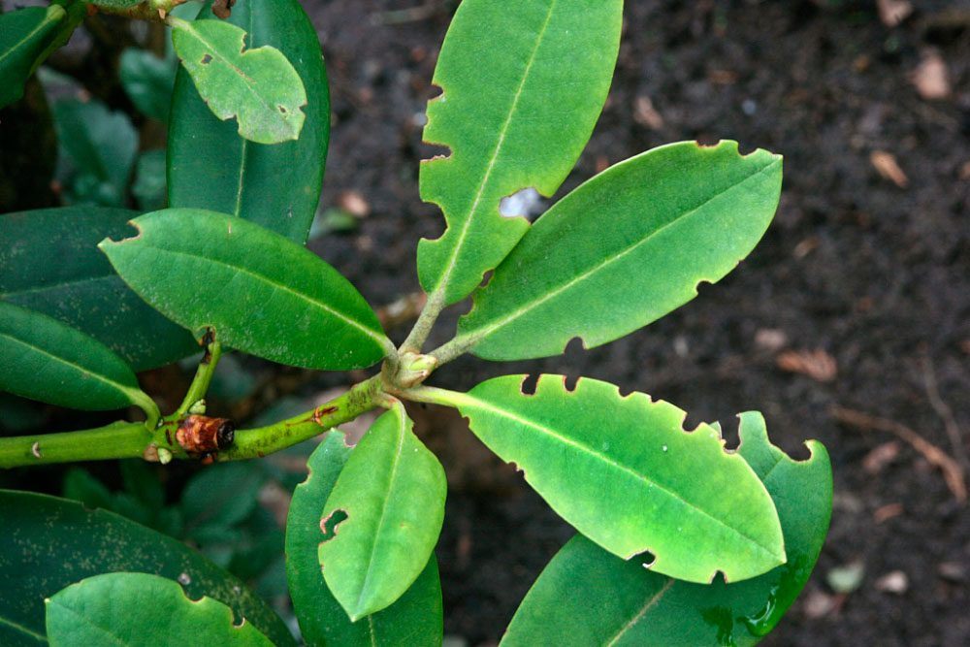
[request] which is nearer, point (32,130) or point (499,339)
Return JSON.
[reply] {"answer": "point (499,339)"}
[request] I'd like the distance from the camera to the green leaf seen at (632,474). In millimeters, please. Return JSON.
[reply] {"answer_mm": 304}
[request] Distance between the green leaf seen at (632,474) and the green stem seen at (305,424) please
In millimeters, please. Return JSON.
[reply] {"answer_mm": 91}
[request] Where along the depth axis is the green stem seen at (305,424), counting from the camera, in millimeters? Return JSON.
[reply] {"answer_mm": 315}
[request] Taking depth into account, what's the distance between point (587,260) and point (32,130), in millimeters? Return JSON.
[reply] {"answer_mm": 233}
